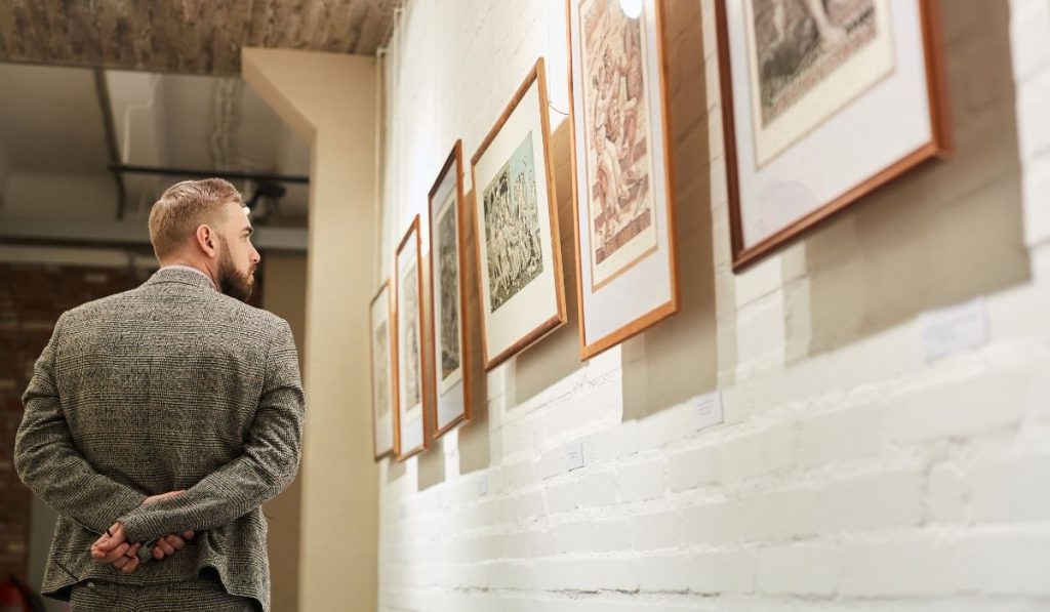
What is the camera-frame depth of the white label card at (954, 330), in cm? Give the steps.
Edge pixels: (920, 340), (988, 321)
Actual size across the line of sight ≈ 7.9 cm
Apparent size = √((988 − 920)² + (340 − 321)²) = 71 px
Focal length ≈ 1170 px
Distance from the camera = focal length × actual size / apparent size = 1170 × 7.9 / 71 = 130.2 cm
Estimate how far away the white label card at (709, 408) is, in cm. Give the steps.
Edge pixels: (709, 392), (709, 427)
Actual size across the line of sight ≈ 5.8 cm
Apparent size = 427 − 392 = 35 px
Distance from the camera = focal length × actual size / apparent size = 1170 × 5.8 / 35 = 193.9 cm
